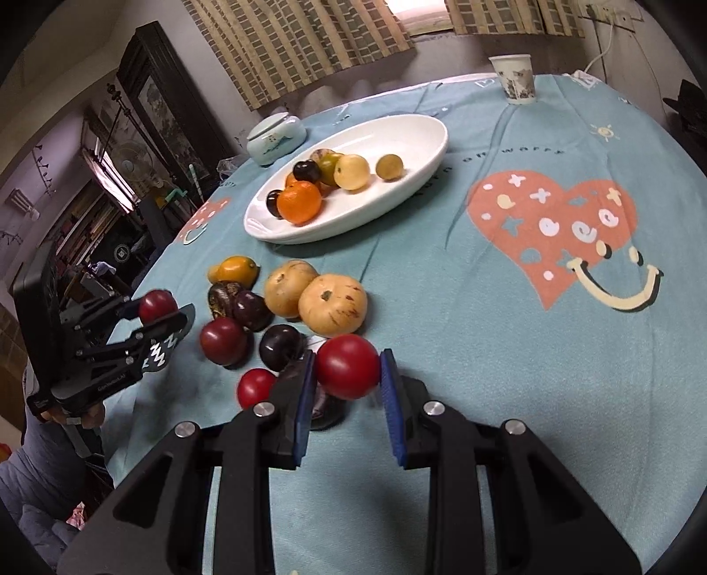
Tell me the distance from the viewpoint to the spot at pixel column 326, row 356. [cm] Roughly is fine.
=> approx. 11 centimetres
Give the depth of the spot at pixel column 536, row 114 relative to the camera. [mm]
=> approx. 247 millimetres
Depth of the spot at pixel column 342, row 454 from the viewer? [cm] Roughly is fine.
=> approx. 13 centimetres
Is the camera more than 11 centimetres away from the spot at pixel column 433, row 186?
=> yes
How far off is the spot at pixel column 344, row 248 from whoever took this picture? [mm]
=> approx. 231 millimetres
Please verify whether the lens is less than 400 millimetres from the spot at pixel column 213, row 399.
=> yes
